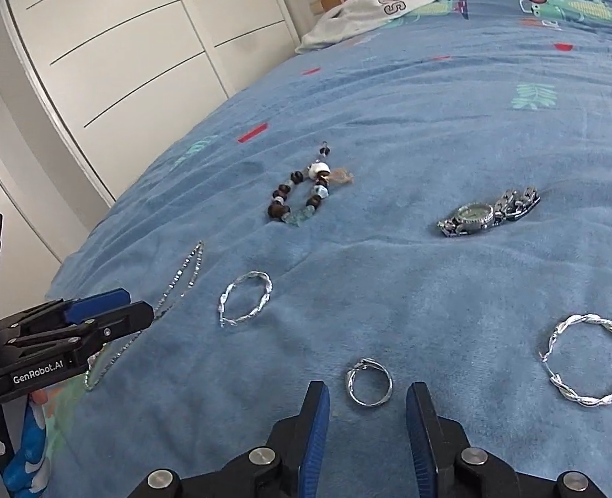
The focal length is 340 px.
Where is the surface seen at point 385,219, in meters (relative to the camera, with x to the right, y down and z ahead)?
(0.047, -0.018, 0.201)

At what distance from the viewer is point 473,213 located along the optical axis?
0.174 m

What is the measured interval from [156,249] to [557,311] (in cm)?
33.2

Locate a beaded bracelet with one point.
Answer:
(299,192)

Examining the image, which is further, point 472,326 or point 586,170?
point 586,170

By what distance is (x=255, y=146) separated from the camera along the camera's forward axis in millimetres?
399

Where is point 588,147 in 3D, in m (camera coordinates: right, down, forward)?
(0.201, -0.088, 0.181)

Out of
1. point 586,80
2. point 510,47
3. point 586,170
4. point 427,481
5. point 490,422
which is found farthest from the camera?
point 510,47

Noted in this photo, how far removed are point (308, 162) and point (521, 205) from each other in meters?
0.188

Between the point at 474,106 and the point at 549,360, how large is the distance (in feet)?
0.879

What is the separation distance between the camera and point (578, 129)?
20.2cm

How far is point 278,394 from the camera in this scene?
5.70 inches

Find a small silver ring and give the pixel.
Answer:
(352, 386)

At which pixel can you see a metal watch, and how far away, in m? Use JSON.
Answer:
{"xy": [492, 213], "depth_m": 0.166}

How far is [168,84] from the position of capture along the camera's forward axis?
1.194 m

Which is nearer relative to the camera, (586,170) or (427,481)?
(427,481)

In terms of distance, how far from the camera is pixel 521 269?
5.27 inches

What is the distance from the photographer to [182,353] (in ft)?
0.654

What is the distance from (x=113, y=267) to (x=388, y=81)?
42.4cm

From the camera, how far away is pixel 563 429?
0.257ft
